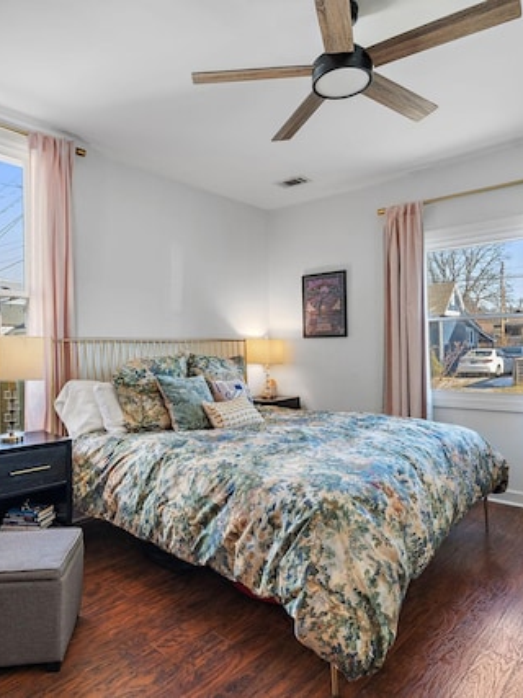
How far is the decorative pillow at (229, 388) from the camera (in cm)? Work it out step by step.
Edges: (206, 377), (251, 402)
Real size ≈ 36.2 cm
Size in the image = √((251 - 206)² + (402 - 377)²) = 51 px
Focal length ≈ 500 px
Depth = focal length × real size / size in the image = 500 × 36.2 / 51 = 354.9 cm
